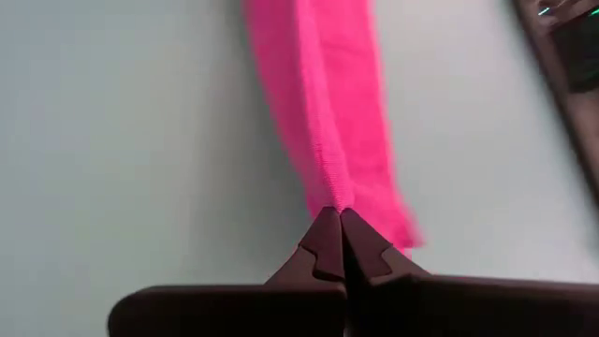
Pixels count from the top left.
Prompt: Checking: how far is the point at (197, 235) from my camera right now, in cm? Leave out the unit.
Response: 21.0

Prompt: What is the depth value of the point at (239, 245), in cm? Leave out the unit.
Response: 21.8

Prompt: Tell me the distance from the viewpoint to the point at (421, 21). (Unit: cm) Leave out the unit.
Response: 39.5

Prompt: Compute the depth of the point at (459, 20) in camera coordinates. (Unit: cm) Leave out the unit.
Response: 43.1

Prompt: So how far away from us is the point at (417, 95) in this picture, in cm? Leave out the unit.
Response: 34.8

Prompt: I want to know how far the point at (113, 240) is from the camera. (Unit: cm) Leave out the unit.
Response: 19.0

